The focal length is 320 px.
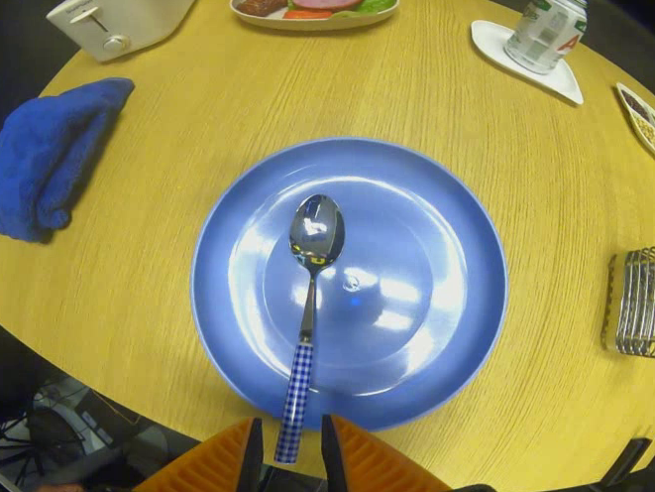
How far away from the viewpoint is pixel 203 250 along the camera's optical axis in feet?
0.662

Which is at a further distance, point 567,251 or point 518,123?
point 518,123

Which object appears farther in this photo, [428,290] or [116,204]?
[116,204]

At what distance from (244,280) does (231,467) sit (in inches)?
5.96

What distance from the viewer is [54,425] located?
743mm

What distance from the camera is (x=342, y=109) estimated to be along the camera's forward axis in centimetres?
26.4

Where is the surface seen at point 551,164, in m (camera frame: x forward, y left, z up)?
(0.245, -0.211, 0.098)

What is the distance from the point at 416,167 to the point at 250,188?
0.117 meters

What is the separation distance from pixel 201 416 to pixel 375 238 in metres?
0.208

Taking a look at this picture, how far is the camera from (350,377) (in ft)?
0.676

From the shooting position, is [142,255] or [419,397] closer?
[419,397]

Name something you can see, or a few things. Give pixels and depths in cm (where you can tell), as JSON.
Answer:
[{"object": "can", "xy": [545, 29]}, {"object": "spoon", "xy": [317, 231], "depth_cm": 21.5}, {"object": "blue plate", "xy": [427, 252], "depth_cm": 22.4}, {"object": "blue cloth", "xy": [46, 159], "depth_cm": 19.6}, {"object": "white toaster", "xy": [125, 4]}]

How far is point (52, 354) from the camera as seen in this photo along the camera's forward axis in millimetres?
221

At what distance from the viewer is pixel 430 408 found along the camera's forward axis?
0.175 metres

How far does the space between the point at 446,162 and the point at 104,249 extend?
304mm

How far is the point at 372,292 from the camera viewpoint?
22.1 centimetres

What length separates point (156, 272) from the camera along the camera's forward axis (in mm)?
235

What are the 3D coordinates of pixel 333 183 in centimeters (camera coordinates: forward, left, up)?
(23.4, -0.5, 5.3)
